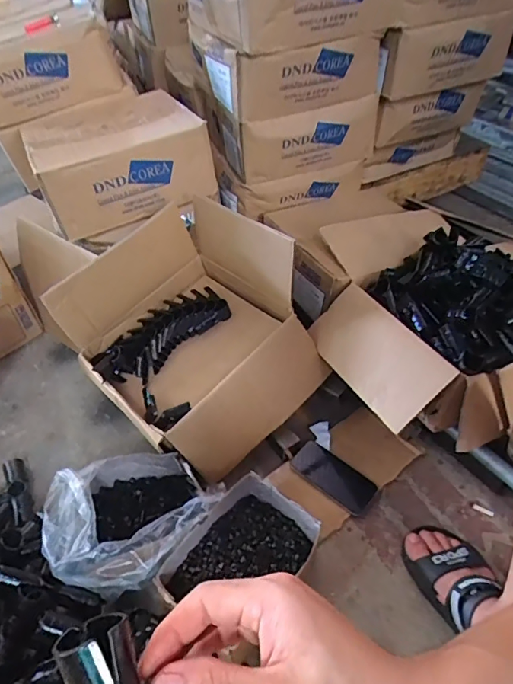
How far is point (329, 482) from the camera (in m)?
0.806
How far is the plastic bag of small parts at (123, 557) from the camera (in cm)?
71.0
